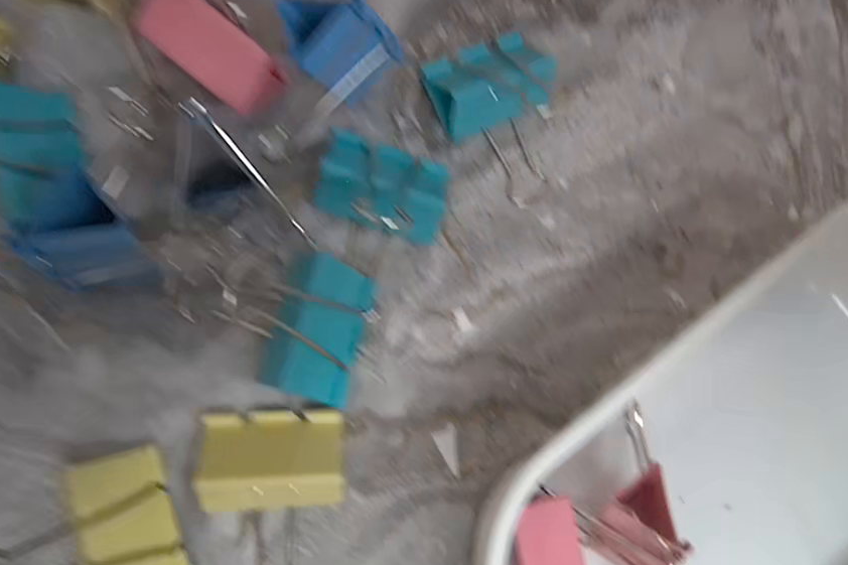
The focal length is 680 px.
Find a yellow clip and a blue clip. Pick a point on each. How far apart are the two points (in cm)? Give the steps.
Yellow clip: at (270, 455), depth ≈ 24.4 cm
Blue clip: at (485, 86), depth ≈ 28.9 cm
Gap across the image ≈ 16.0 cm
Depth gap = 28.9 - 24.4 = 4.5 cm
Distance = sqrt(gap across the image^2 + depth gap^2) = sqrt(16.0^2 + 4.5^2) = 16.6 cm
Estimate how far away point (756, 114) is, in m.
0.34
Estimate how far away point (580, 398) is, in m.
0.29
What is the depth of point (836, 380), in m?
0.33
